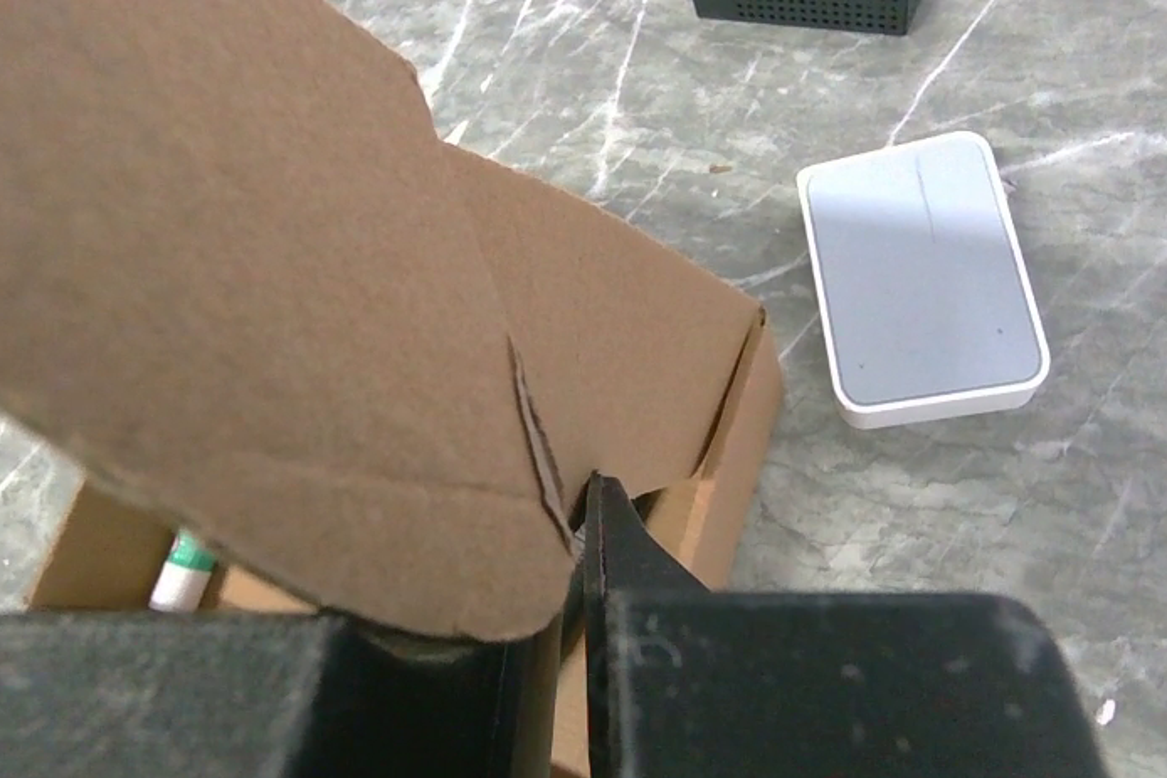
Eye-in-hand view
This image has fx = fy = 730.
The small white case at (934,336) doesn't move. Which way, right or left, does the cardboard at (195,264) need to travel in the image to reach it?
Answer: right
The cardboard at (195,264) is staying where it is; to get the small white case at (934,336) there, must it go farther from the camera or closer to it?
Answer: closer
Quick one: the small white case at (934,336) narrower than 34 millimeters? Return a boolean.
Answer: False
